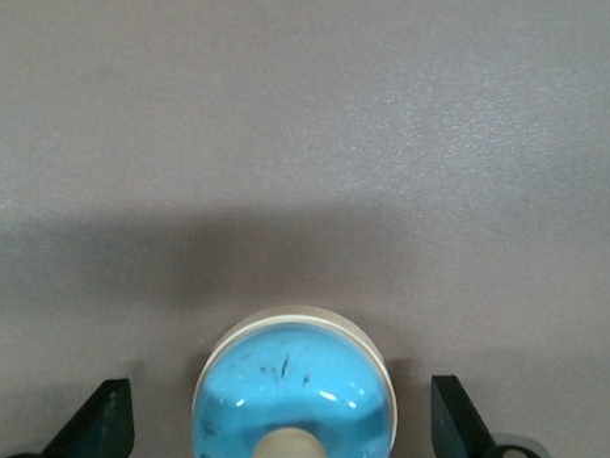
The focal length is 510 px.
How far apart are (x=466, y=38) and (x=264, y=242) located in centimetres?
9.4

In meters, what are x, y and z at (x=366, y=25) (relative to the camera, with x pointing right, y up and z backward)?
(0.020, 0.067, -0.162)

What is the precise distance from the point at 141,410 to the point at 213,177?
0.080 m

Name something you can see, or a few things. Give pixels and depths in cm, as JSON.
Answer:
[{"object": "bell", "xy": [293, 432], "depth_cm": 13.0}]

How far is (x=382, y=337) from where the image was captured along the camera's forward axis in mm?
169

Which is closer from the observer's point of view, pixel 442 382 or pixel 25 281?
pixel 442 382

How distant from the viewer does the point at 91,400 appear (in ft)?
0.451

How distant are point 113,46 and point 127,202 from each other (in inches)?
2.03

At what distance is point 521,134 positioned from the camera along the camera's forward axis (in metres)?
0.163

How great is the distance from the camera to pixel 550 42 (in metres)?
0.161

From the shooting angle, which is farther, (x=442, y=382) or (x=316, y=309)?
(x=316, y=309)

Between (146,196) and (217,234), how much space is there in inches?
1.04

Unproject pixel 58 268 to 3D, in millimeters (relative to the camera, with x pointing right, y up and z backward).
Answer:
(-81, -13, -169)

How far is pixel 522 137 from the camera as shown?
0.535 feet

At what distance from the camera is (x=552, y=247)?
0.165 m

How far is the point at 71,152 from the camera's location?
0.167 meters

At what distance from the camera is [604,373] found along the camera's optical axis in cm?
16.7
